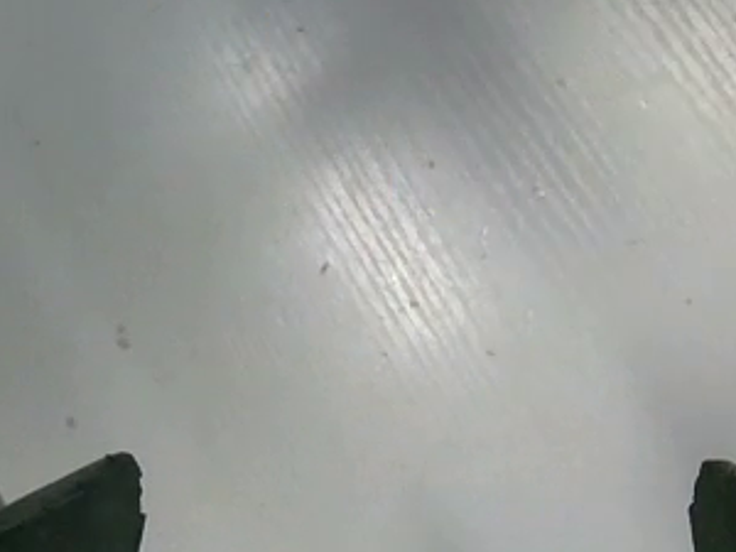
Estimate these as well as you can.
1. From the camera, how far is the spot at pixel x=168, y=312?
Its depth is about 352 mm.
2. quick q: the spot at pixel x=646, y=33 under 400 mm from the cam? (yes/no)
yes
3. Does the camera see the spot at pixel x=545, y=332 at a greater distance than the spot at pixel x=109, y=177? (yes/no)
no
